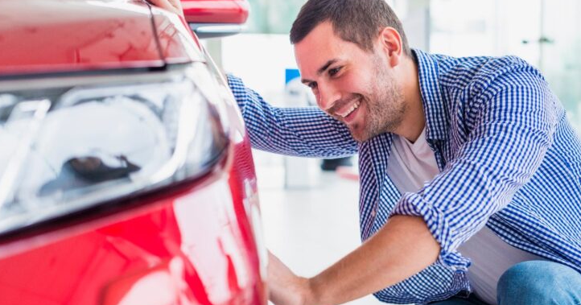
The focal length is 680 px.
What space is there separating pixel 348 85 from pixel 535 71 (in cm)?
39

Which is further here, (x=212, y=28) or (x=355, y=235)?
(x=355, y=235)

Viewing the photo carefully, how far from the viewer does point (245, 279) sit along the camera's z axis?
0.59m

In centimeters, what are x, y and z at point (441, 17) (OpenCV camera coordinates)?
(187, -167, 839)

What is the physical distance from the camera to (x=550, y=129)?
1285 mm

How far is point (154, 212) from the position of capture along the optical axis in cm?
54

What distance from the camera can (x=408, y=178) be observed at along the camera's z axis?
5.27 ft

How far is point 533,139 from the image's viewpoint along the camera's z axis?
121 cm

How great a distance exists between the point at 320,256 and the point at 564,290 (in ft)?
7.19

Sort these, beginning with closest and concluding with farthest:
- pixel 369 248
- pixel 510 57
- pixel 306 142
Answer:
pixel 369 248, pixel 510 57, pixel 306 142

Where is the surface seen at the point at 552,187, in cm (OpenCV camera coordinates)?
(55, 7, 142)

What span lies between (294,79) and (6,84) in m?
6.35

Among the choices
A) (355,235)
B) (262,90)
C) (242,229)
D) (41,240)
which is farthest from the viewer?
(262,90)

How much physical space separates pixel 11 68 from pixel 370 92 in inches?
41.4

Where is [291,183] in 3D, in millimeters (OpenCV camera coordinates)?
(11, 284, 6124)

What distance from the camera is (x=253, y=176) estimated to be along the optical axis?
2.28ft

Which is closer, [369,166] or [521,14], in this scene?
[369,166]

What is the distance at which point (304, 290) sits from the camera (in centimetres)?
110

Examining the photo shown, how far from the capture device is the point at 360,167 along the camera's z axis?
163 centimetres

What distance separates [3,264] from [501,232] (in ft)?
3.55

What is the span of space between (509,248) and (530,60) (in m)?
5.52

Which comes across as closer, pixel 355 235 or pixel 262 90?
pixel 355 235

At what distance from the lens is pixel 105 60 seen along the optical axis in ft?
1.88
